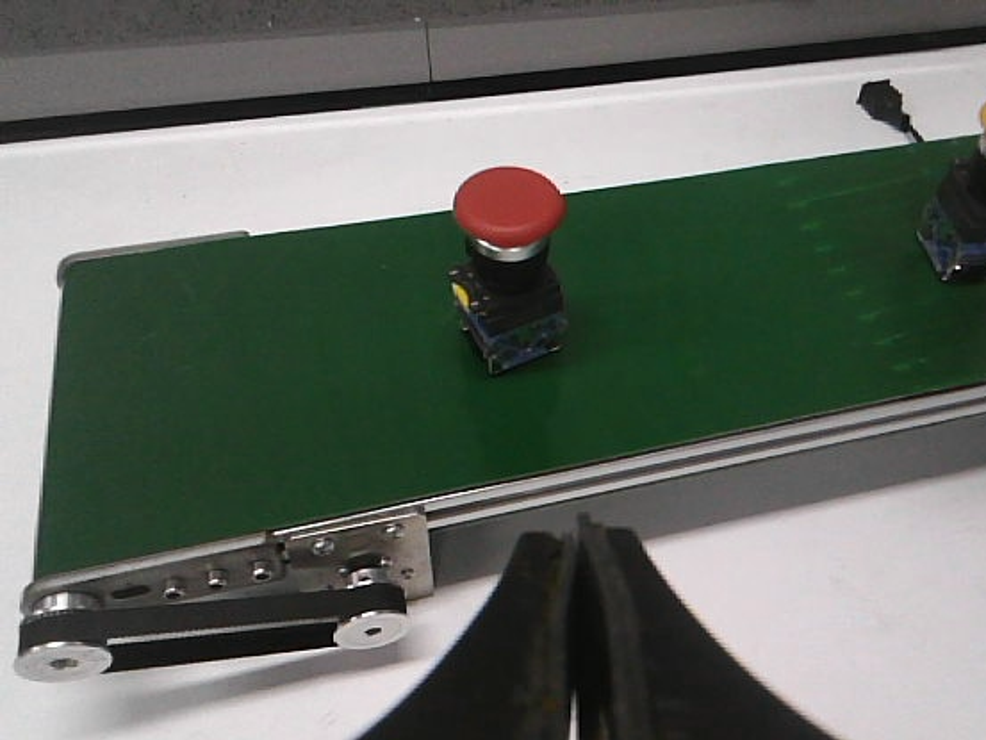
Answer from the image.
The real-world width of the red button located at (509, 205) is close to 3.6 cm.
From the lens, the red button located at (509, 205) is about 29.9 cm away.
